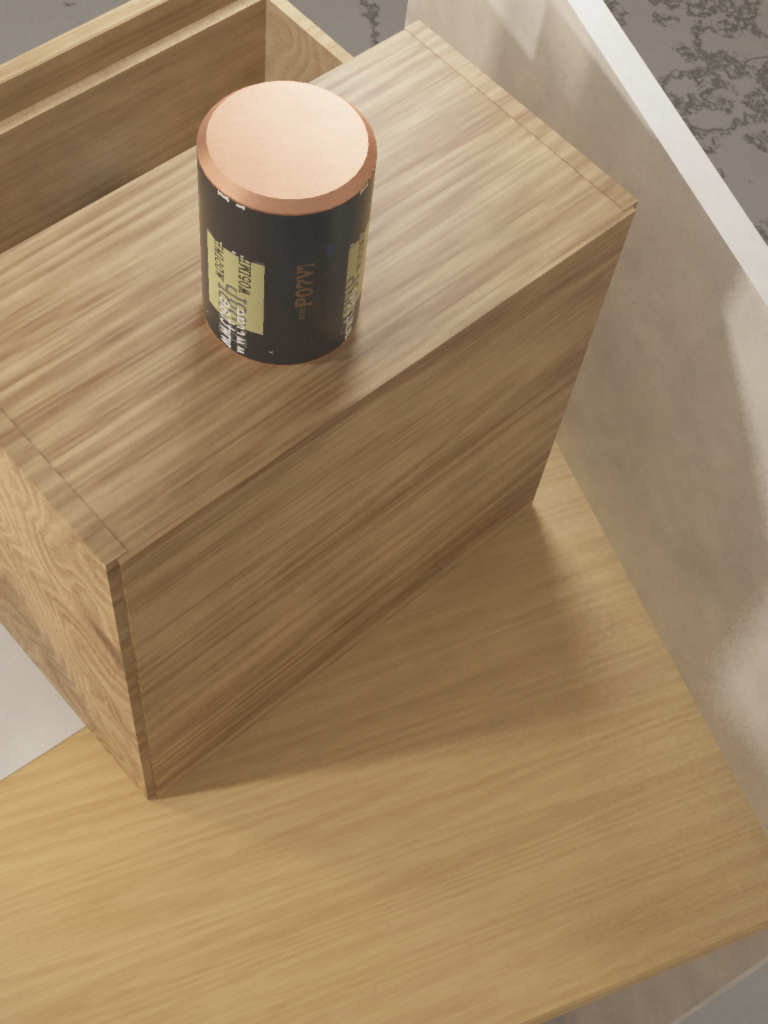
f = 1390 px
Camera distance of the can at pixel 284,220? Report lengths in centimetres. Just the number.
55.3
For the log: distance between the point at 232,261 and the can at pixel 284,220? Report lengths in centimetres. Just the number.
4.1
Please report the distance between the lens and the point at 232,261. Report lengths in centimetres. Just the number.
58.5
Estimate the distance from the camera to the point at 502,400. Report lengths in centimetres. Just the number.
77.4
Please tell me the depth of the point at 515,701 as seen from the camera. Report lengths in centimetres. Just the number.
90.1
